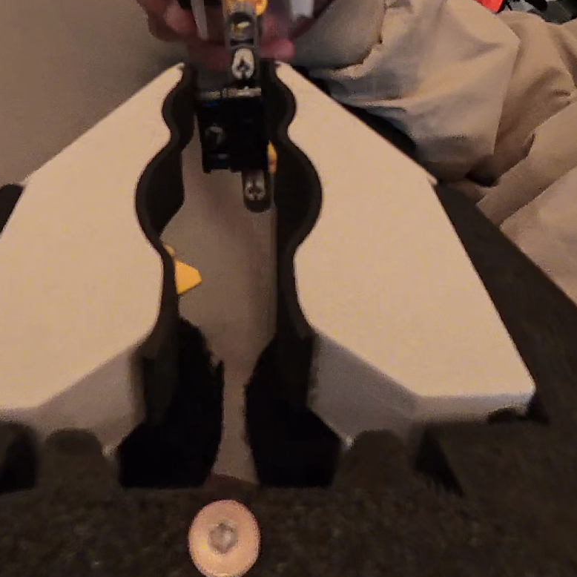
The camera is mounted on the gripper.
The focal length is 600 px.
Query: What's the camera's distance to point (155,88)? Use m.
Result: 0.111 m
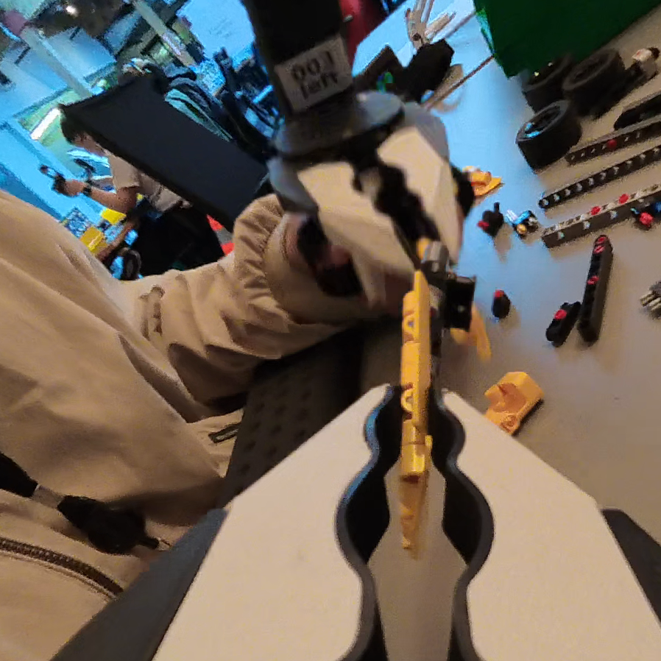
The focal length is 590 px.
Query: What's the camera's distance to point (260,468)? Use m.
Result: 0.359 m
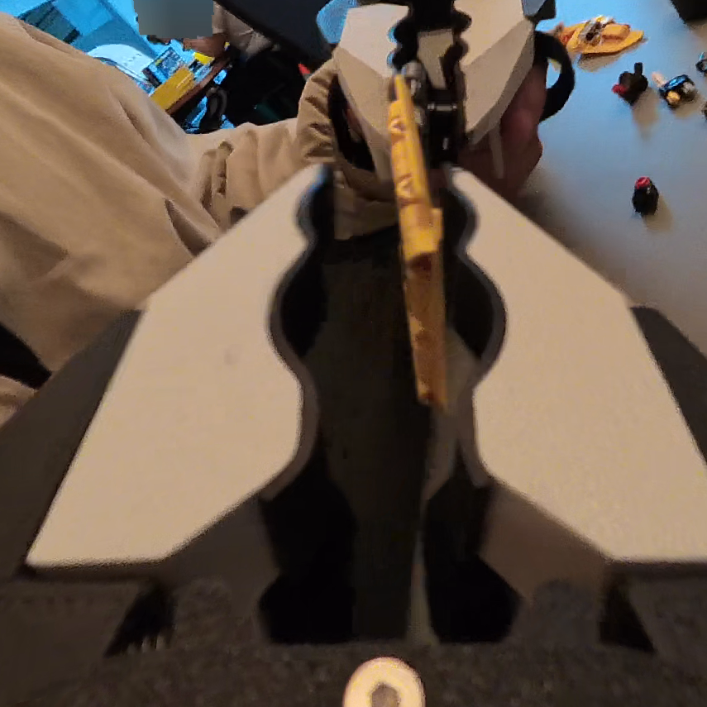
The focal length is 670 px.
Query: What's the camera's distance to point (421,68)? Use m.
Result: 0.177 m
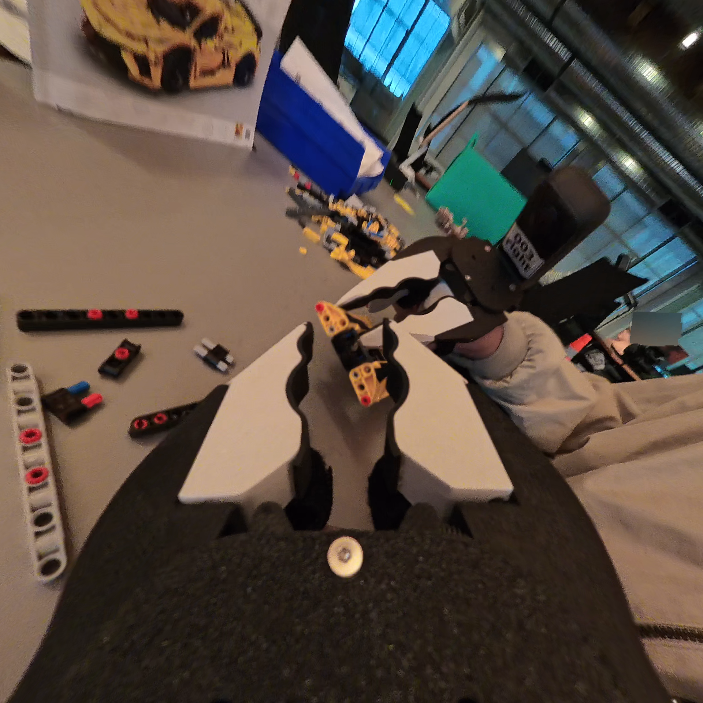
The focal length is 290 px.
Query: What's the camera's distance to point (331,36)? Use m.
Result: 1.258 m
